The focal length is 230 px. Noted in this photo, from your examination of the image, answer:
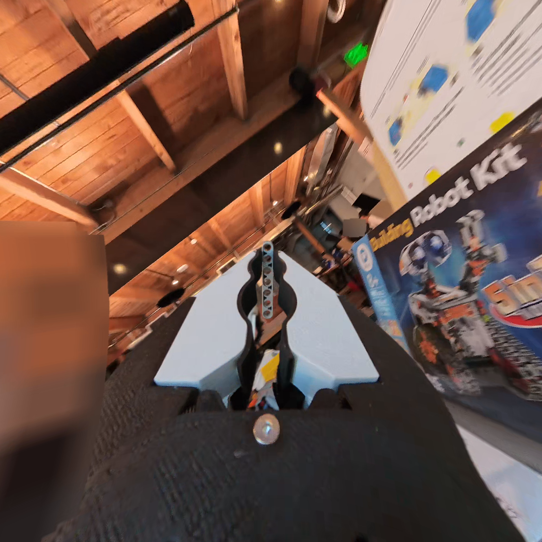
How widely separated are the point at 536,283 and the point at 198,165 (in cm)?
361.8

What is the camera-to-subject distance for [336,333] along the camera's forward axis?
78 mm

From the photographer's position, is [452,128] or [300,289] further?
[452,128]

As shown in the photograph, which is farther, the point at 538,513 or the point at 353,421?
the point at 538,513

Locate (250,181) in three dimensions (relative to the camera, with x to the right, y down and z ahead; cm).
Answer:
(-28.8, -126.3, 320.5)

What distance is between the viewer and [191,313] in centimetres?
8.6

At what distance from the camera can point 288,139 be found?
327.2 centimetres

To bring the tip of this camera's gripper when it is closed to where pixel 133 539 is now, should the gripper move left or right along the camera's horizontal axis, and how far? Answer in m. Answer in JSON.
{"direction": "left", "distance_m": 0.021}

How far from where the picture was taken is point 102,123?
2.333 m

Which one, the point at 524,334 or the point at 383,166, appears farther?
the point at 383,166

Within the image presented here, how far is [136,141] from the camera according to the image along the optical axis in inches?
107.54

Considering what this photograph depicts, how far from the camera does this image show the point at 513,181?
0.489ft

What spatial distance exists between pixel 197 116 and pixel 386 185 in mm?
3447

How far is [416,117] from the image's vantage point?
0.935 ft

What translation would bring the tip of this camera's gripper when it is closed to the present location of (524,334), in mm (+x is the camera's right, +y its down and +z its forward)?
(187, 60, 13)

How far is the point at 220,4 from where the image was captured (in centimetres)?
207.0

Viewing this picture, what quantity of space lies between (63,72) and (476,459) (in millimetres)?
3084

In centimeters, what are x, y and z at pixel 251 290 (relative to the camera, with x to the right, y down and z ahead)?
(-0.9, 0.9, 10.6)

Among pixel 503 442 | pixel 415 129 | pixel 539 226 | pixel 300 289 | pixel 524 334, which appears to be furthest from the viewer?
pixel 415 129

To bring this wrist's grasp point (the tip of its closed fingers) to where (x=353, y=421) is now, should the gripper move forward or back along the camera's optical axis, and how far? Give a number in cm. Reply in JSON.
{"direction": "back", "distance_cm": 10.2}

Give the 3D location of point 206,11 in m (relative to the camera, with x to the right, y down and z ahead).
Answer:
(-0.612, -2.473, 2.166)

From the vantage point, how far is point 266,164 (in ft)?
10.600

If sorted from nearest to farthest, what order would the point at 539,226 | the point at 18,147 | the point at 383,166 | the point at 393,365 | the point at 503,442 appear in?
1. the point at 393,365
2. the point at 539,226
3. the point at 503,442
4. the point at 383,166
5. the point at 18,147

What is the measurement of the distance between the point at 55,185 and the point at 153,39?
1866 mm

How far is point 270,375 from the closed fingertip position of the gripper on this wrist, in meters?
0.303

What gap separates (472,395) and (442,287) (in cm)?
11.3

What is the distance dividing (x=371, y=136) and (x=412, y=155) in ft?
11.927
